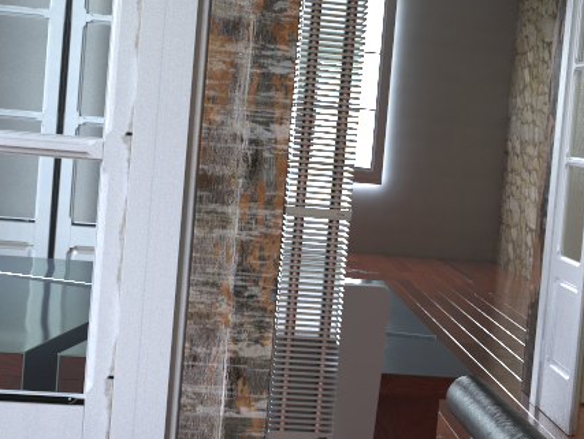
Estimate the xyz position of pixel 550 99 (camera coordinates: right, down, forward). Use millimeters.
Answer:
(1265, -589, 5840)

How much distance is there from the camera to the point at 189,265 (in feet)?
7.08

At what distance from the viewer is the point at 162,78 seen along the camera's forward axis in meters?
2.11

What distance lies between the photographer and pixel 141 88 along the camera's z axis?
211 cm

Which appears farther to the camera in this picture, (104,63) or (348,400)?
(348,400)

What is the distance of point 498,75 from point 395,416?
890 centimetres

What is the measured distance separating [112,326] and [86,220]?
189mm

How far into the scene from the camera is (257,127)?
2110mm

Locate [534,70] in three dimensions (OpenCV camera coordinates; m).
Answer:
(2.22, -1.37, 10.97)

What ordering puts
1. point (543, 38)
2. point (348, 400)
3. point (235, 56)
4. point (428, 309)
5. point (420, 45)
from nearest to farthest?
point (235, 56)
point (348, 400)
point (428, 309)
point (543, 38)
point (420, 45)

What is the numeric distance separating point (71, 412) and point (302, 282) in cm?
46

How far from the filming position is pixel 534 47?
11099 millimetres

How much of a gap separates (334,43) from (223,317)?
52 centimetres

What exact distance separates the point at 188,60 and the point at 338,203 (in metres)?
0.36

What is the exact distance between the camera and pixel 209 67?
2096 mm

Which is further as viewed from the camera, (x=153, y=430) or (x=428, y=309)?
(x=428, y=309)

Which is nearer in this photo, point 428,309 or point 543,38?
point 428,309

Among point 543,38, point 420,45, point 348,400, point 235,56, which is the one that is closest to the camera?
point 235,56

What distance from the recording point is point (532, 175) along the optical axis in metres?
10.8

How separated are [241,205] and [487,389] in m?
1.11

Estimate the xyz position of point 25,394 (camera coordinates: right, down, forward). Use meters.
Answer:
(-0.46, 0.30, 2.16)

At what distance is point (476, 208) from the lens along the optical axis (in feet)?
39.3

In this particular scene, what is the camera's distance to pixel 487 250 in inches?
473
